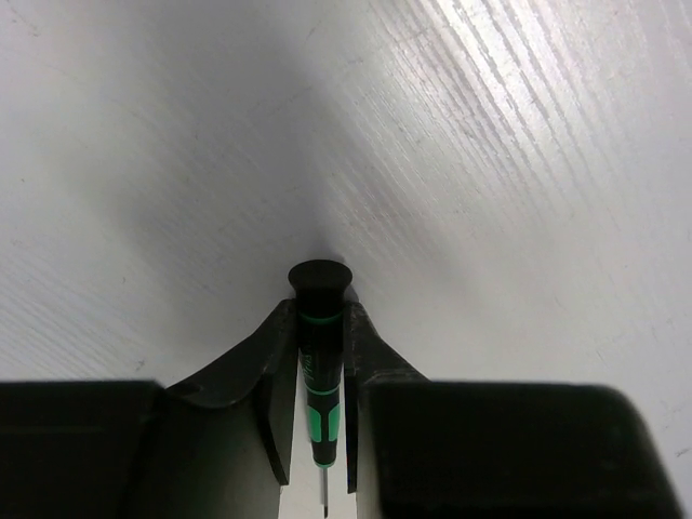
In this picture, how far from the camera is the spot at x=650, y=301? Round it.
Estimated at 0.15 m.
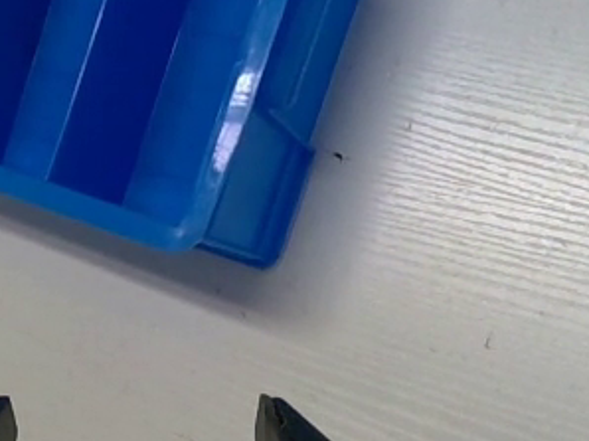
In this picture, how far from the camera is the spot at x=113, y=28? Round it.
Estimated at 0.33 m.
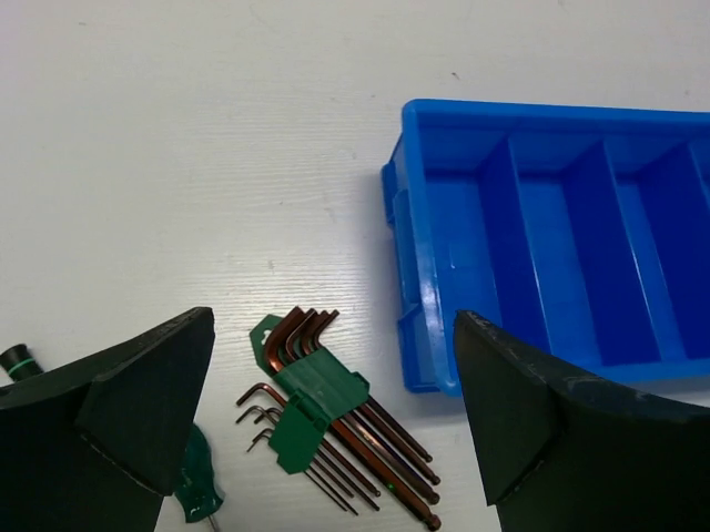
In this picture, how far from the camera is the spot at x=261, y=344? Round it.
Estimated at 0.32 m.
